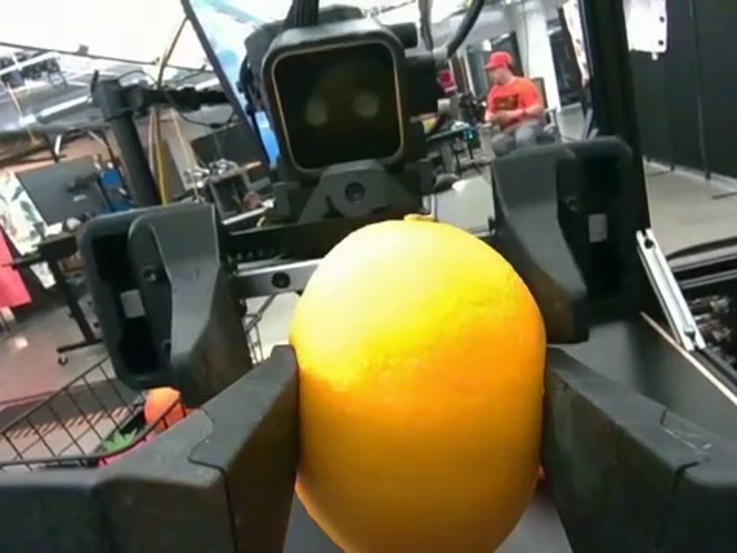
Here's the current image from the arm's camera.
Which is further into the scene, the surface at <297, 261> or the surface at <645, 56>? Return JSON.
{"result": "surface at <645, 56>"}
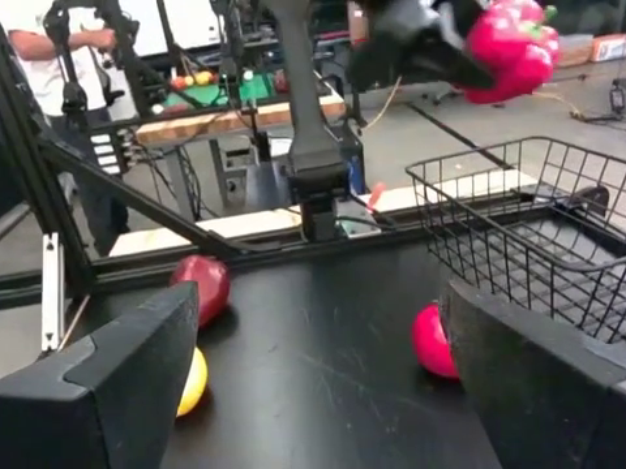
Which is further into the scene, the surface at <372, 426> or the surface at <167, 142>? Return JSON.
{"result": "surface at <167, 142>"}
